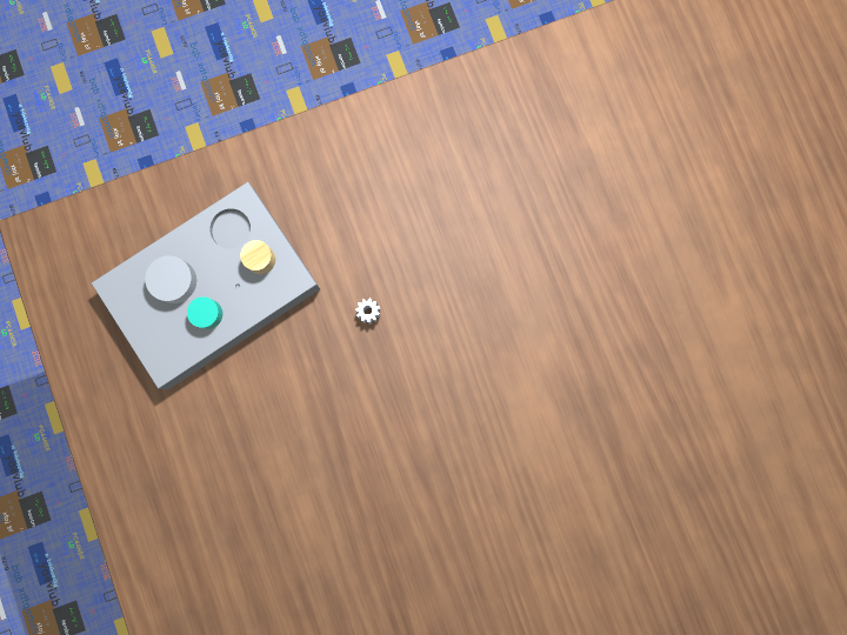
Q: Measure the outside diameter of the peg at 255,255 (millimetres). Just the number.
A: 34
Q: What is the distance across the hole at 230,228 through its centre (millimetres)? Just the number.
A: 47
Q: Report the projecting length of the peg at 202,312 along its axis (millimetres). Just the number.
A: 21
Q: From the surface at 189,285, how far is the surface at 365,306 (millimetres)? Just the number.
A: 197
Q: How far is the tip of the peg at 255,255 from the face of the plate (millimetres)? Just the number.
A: 27
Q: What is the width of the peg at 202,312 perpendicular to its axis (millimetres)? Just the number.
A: 35
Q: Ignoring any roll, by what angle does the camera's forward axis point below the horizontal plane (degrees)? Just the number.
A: 84
